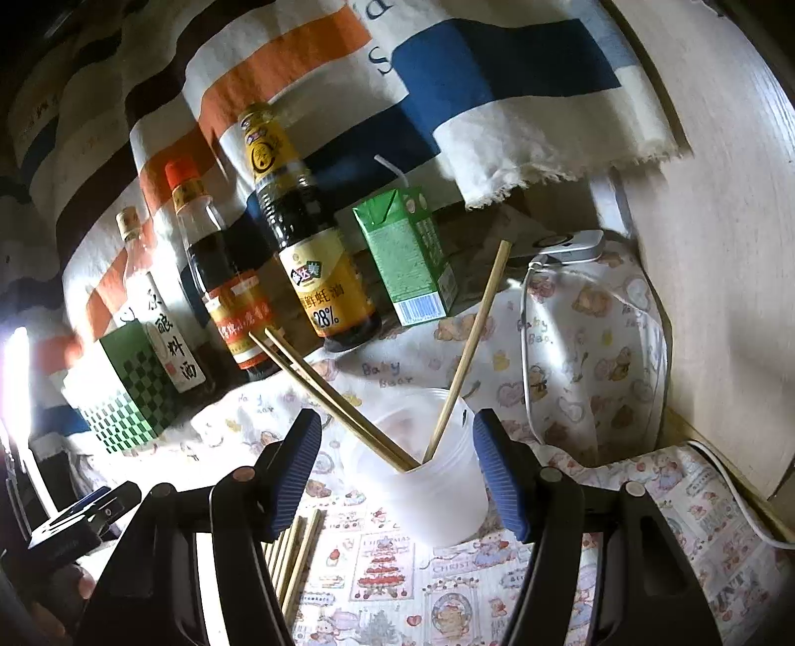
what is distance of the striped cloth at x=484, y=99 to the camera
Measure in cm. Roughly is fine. 13 cm
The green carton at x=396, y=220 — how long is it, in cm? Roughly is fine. 11 cm
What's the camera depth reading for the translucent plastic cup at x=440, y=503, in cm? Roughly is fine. 18 cm
